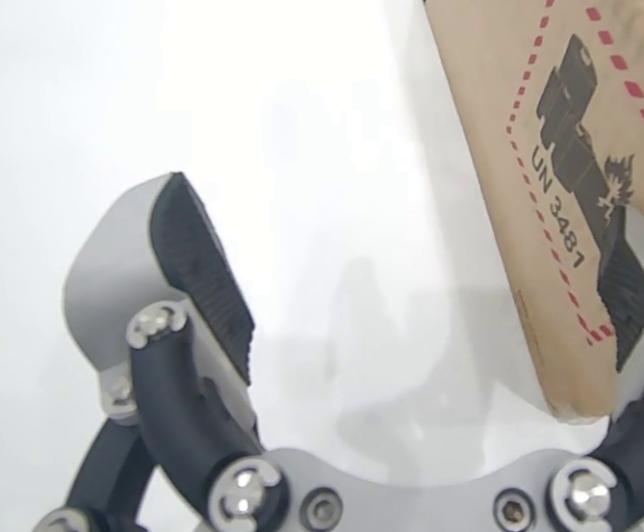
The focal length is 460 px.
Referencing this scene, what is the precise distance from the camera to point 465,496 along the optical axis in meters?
0.06

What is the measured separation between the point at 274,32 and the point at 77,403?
0.760 ft

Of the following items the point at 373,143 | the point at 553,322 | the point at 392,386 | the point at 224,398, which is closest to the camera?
the point at 224,398

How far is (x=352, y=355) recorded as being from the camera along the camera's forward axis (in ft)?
0.72

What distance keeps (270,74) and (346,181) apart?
0.09 meters

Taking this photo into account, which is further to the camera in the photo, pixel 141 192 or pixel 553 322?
pixel 553 322

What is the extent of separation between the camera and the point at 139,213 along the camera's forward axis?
0.10m

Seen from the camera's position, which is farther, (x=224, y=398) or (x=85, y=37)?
(x=85, y=37)

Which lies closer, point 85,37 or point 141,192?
point 141,192

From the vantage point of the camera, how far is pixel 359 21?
0.29 m

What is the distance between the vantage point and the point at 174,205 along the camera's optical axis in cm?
10.5

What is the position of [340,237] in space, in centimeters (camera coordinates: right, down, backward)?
(0.9, -1.4, -24.1)

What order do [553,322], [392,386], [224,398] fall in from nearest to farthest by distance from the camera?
[224,398] → [553,322] → [392,386]

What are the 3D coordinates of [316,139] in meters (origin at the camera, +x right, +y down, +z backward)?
(-0.004, -0.072, -0.263)

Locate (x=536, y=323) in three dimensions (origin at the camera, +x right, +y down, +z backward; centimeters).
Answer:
(9.2, 2.6, -19.2)

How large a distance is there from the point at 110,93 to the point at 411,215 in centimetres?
20.0

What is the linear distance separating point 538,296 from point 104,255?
15.7 centimetres

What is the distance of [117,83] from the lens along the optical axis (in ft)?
0.97

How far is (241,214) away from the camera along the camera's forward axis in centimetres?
25.2

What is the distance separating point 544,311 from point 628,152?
0.319ft

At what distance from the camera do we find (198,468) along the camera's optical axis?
7.4 centimetres

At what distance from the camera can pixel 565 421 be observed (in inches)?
7.59

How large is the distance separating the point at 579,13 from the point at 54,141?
11.21 inches
